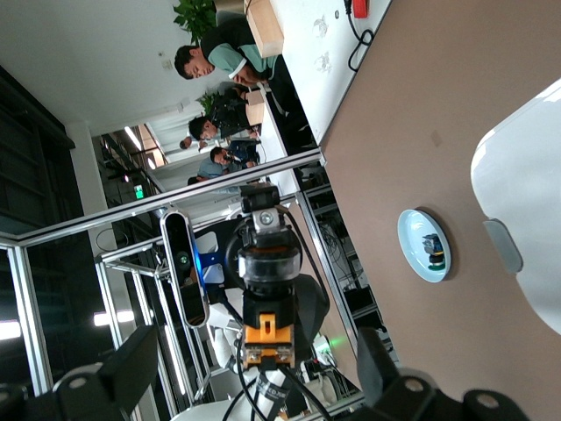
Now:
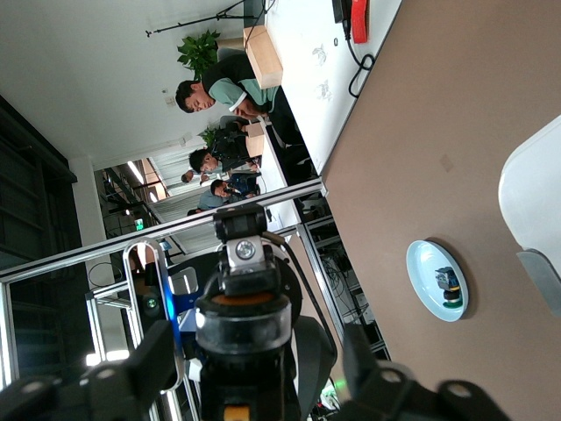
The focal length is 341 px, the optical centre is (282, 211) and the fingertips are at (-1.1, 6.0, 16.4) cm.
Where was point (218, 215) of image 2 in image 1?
[244, 192]
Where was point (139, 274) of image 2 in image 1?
[172, 236]
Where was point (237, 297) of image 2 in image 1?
[264, 248]
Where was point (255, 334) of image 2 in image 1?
[279, 270]
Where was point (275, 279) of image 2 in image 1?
[289, 237]
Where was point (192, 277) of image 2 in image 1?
[213, 240]
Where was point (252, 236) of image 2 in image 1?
[270, 208]
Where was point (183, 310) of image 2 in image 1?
[206, 266]
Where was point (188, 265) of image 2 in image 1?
[209, 230]
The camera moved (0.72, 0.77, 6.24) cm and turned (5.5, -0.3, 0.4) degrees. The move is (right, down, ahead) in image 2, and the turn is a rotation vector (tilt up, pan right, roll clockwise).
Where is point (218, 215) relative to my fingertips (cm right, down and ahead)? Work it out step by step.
In image 1: (244, 192)
Lens distortion: small
Without the rotation = (244, 192) rotated by (-5.5, 0.3, -0.4) degrees = (246, 225)
Shift in x = 246 − 218 = 28 px
Pixels from centre = 246 − 282 = -36 px
Depth = (focal length × move right − pixels from centre × move ahead) / shift = (341 × 0.72 − (-36) × 6.24) / 28 = (245.52 − (-224.64)) / 28 = 470.16 / 28 = 16.8 cm
Right of the camera = (x − centre x) × depth / focal length = (218 − 282) × 16.8 / 341 = -3.2 cm
Down from the camera = (y − centre y) × depth / focal length = (215 − 211) × 16.8 / 341 = 0.2 cm
Offset = (right, down, depth) − fingertips = (-3.2, 0.2, 16.8) − (-1.1, 6.0, 16.4) = (-2.1, -5.8, 0.4) cm
Is that point where the fingertips would close? no
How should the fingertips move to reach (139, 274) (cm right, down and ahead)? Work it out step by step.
In image 1: (172, 236)
Lens distortion: small
Without the rotation = (172, 236) rotated by (-5.5, 0.3, -0.4) degrees = (173, 270)
Shift in x = 173 − 139 = 34 px
Pixels from centre = 173 − 282 = -109 px
Depth = (focal length × move right − pixels from centre × move ahead) / shift = (341 × 0.72 − (-109) × 6.24) / 34 = (245.52 − (-680.16)) / 34 = 925.68 / 34 = 27.2 cm
Right of the camera = (x − centre x) × depth / focal length = (139 − 282) × 27.2 / 341 = -11.4 cm
Down from the camera = (y − centre y) × depth / focal length = (274 − 211) × 27.2 / 341 = 5.0 cm
Offset = (right, down, depth) − fingertips = (-11.4, 5.0, 27.2) − (-1.1, 6.0, 16.4) = (-10.3, -1.0, 10.8) cm
Is that point where the fingertips would close? no
